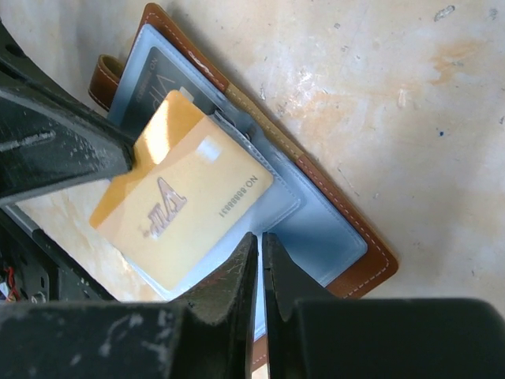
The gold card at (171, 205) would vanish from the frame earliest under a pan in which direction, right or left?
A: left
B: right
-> B
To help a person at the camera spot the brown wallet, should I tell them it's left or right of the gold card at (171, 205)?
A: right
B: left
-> A
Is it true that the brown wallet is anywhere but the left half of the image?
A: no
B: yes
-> B
